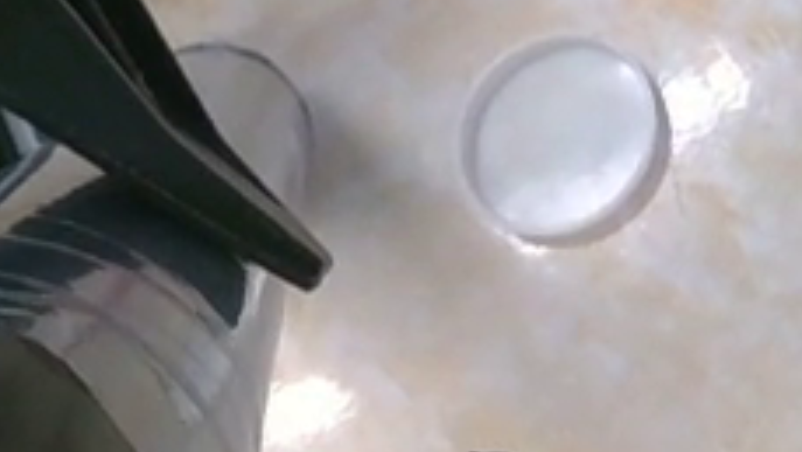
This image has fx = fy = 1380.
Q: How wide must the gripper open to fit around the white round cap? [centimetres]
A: Around 6.6 cm
